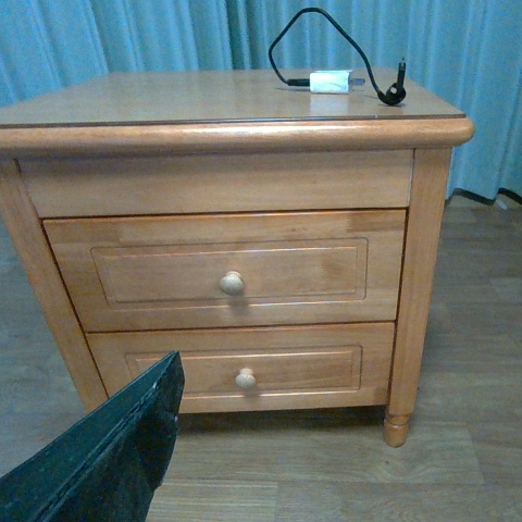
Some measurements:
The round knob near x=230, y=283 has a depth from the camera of 47.5 centimetres.
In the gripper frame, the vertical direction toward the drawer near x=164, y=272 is down.
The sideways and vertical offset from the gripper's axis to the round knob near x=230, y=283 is 10.7 centimetres to the left and 18.4 centimetres down.
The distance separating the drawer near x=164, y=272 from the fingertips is 42.5 centimetres.
